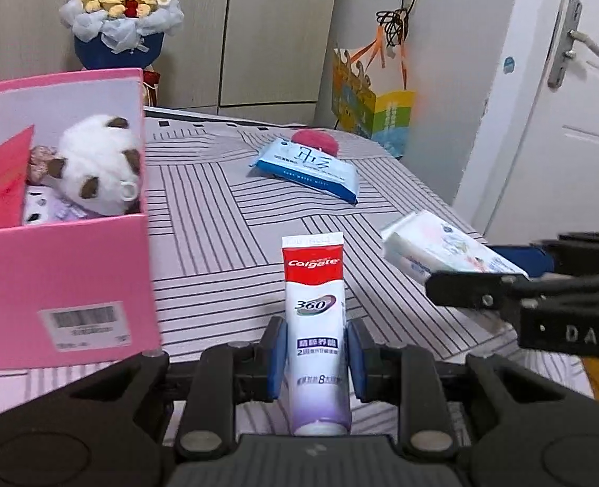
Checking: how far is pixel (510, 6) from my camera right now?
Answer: About 22.7 inches.
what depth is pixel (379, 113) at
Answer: Looks like 33.1 inches.
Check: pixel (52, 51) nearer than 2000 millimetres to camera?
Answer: Yes.
